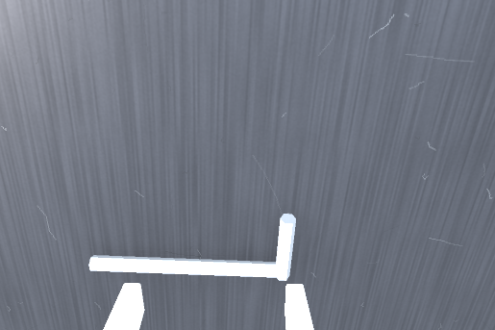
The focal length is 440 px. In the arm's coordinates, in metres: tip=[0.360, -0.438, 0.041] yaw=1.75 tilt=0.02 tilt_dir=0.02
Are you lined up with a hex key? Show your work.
Hex key: at (209, 266)
Going straight down, the gripper lands at: (221, 228)
Error right in the picture: about -0.004 m
Error up in the picture: about -0.013 m
Picture right, in the arm's axes = (cos(yaw), sin(yaw)) = (cos(1.75), sin(1.75)) = (-0.178, 0.984)
Picture up, in the arm's axes = (-sin(yaw), cos(yaw)) = (-0.984, -0.178)
Move = error right * picture right + error up * picture up = -0.004 * (-0.178, 0.984) + (-0.013) * (-0.984, -0.178) = (0.014, -0.002) m
Goal = tip + move = (0.360, -0.438) + (0.014, -0.002) = (0.374, -0.440) m
Length of the move = sqrt(0.014^2 + (-0.002)^2) = 0.014 m
Lined up (within 0.02 m)? 0.014 < 0.02, so yes
